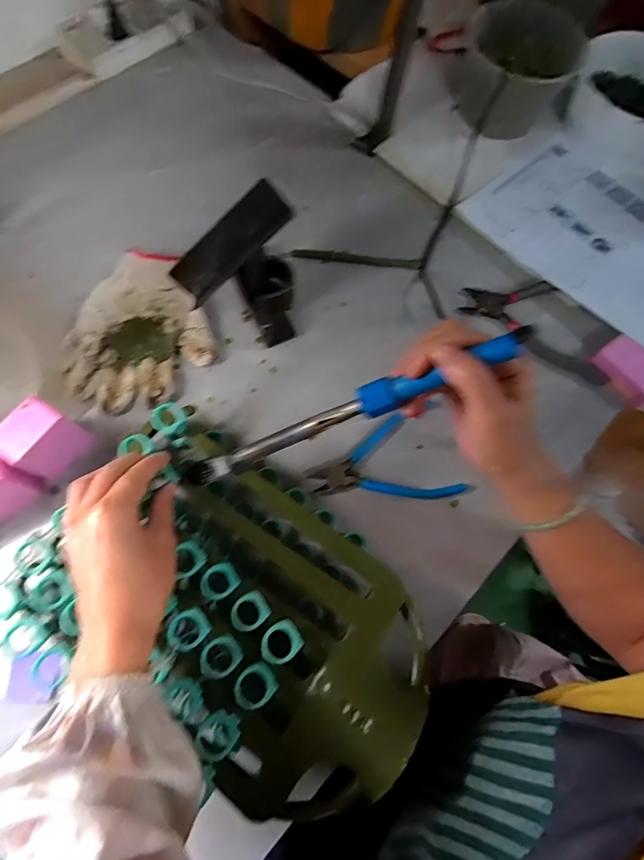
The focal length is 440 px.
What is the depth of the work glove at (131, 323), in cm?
47.6
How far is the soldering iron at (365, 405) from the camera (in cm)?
34.1
